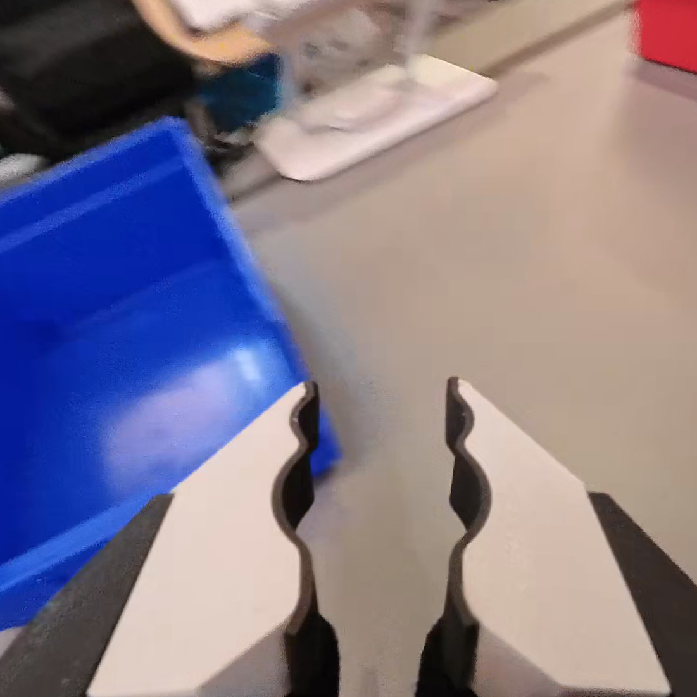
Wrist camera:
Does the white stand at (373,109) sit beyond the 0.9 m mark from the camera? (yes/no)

no

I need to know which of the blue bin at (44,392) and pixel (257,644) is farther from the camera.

It's the blue bin at (44,392).

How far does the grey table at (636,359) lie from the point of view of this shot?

Depth: 0.259 m.

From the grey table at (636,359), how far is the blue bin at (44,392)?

They're about 0.407 m apart.

